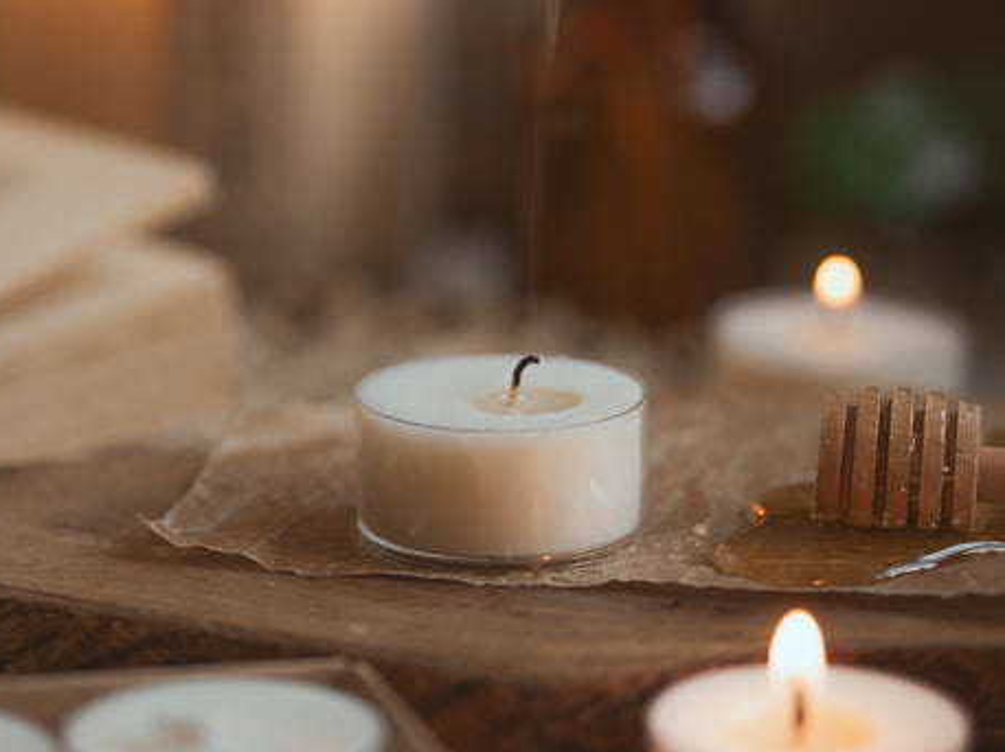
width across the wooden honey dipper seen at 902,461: 19 millimetres
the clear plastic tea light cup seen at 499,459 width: 39 millimetres
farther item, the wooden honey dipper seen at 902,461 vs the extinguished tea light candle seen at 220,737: the wooden honey dipper
